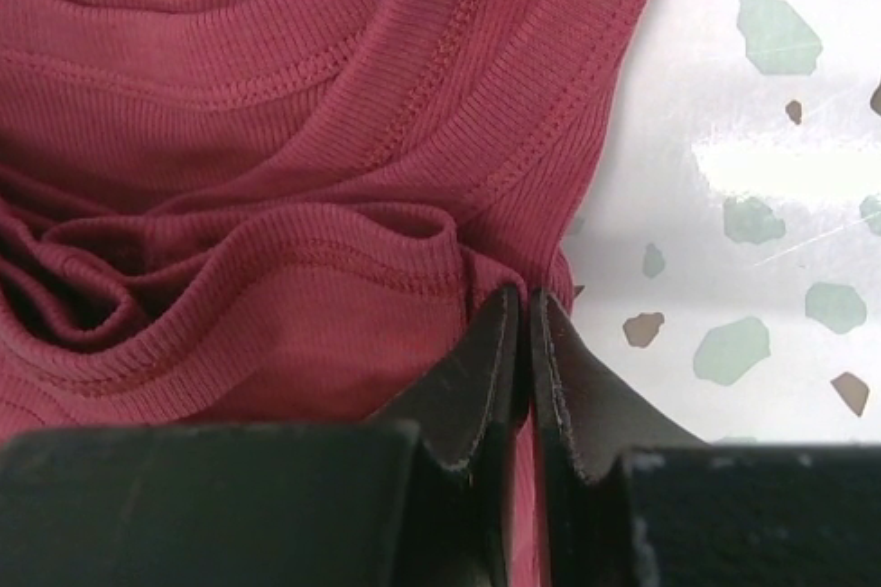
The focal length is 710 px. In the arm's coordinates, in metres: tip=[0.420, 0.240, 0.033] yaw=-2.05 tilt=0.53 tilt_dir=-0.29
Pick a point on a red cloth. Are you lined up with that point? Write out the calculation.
Red cloth: pixel (286, 38)
Where the gripper would land: (533, 271)
Error right in the image ≈ -0.049 m
Error up in the image ≈ 0.053 m
Image right, in the arm's axes = (cos(yaw), sin(yaw)) = (cos(-2.05), sin(-2.05)) = (-0.461, -0.887)
Image up, in the arm's axes = (-sin(yaw), cos(yaw)) = (0.887, -0.461)
Move = error right × image right + error up × image up = -0.049 × (-0.461, -0.887) + 0.053 × (0.887, -0.461) = (0.070, 0.019) m
Goal = tip + move = (0.420, 0.240) + (0.070, 0.019) = (0.490, 0.259) m
Length of the move = √(0.070² + 0.019²) = 0.073 m
Lined up (within 0.02 m)? 0.073 ≥ 0.02, so no
